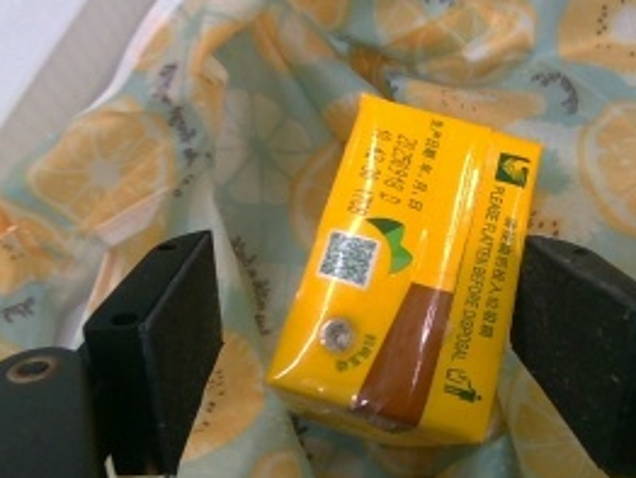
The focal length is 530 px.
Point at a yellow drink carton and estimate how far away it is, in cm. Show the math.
Location: (399, 321)
Edge pixels: (315, 252), (512, 305)
Size in pixels = √((512 - 315)² + (305 - 252)²) = 204 px
Actual size ≈ 3.8 cm
Depth = focal length × actual size / size in pixels = 530 × 3.8 / 204 = 9.9 cm
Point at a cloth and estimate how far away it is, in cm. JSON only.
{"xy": [595, 71], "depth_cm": 16.9}
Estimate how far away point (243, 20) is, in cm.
13.1
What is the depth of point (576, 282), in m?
0.085
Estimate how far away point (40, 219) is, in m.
0.165
